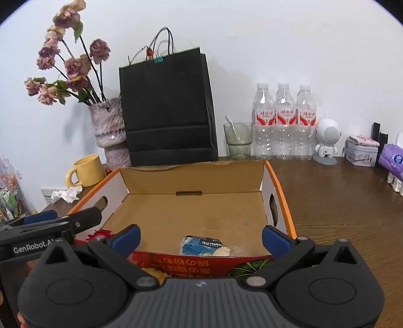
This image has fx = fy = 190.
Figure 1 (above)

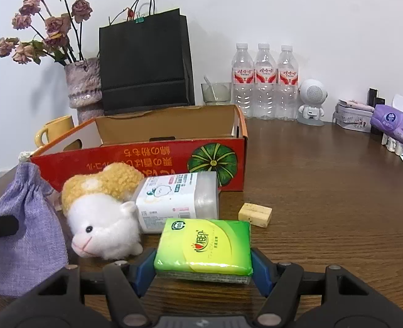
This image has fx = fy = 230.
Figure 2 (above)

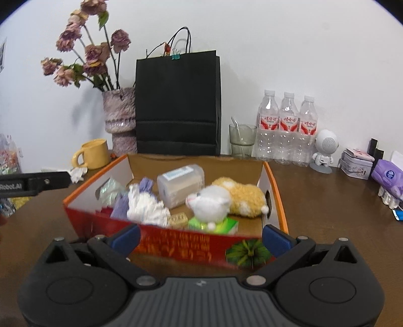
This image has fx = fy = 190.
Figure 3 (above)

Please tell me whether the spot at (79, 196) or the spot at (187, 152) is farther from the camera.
the spot at (187, 152)
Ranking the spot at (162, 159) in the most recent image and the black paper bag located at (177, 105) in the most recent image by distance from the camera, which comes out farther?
the black paper bag located at (177, 105) in the most recent image
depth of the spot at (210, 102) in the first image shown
18.7 inches
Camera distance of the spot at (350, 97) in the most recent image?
17.0 inches
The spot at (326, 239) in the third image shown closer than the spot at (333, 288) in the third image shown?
no
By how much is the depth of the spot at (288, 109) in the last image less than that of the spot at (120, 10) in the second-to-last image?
4.3 inches
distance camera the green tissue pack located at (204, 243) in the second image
5.3 inches
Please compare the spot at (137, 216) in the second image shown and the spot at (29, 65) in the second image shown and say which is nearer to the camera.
the spot at (137, 216) in the second image shown
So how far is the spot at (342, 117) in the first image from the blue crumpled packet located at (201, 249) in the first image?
23.0 inches
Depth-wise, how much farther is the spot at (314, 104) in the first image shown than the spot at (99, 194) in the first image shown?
3.8 inches
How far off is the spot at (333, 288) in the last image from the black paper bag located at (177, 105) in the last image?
20.5 inches
